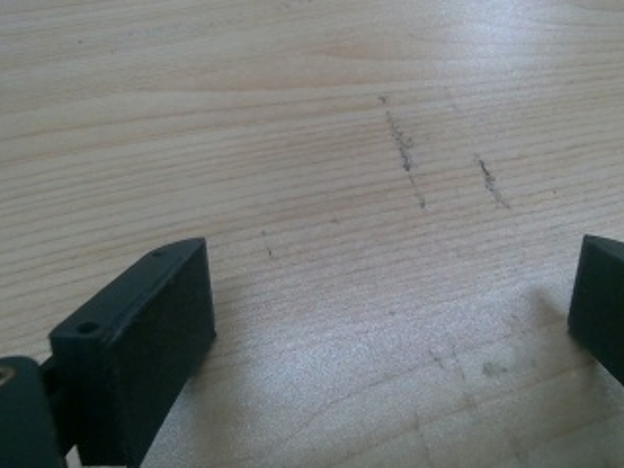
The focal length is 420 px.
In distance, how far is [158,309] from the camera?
7.3 centimetres

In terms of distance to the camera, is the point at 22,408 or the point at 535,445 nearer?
the point at 22,408

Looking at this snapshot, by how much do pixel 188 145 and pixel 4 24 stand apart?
9.6 cm

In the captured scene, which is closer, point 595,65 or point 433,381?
point 433,381

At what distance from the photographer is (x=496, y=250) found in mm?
106

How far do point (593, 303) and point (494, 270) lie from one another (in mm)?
29

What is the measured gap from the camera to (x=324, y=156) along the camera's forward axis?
0.124m

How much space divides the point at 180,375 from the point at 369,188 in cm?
6.8

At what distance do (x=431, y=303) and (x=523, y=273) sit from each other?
25mm

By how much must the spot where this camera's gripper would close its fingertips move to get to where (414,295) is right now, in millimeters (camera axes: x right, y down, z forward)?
(6, 8, -10)

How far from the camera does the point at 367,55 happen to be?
14.3 cm

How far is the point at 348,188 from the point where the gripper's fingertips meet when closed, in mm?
23

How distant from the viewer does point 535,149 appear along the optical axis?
120mm

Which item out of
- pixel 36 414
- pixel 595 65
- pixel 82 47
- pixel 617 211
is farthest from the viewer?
pixel 82 47

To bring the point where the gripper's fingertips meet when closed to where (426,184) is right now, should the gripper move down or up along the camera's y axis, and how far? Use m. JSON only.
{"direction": "up", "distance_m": 0.021}

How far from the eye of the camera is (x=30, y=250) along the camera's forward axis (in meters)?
0.118

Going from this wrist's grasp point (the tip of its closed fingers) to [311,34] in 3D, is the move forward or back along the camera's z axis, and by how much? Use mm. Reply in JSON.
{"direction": "forward", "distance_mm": 37}

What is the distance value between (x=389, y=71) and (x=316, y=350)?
9.3cm

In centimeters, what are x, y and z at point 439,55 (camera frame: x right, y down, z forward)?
(4.4, -6.1, 14.0)

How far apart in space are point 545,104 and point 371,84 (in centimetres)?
5.5

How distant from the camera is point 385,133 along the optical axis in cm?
12.7

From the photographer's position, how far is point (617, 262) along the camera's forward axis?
0.068 metres

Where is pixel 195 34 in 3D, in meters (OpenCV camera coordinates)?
(-0.041, -0.071, 0.154)

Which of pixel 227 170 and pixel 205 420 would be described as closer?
pixel 205 420

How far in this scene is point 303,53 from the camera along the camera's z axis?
14.5 cm

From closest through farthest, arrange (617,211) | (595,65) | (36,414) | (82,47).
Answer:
(36,414)
(617,211)
(595,65)
(82,47)

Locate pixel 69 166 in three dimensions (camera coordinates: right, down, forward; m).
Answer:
(-0.071, -0.020, 0.130)
